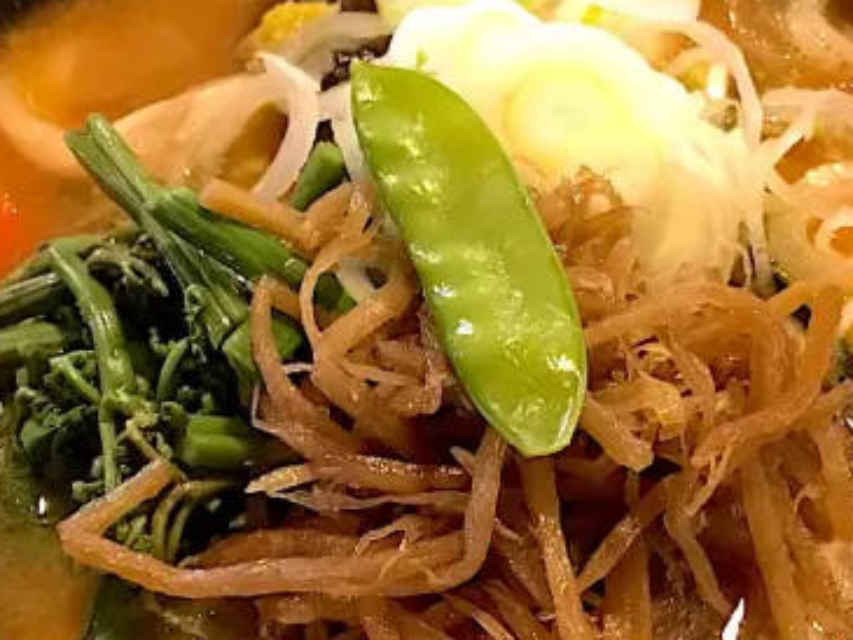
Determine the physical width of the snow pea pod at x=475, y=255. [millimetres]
Just about 17 mm.

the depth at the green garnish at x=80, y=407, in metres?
It's 0.305 m away.

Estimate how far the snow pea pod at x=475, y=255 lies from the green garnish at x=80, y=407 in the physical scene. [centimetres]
Just about 5.6 cm.

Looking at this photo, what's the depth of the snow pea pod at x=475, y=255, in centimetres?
It's about 29.2 cm away.

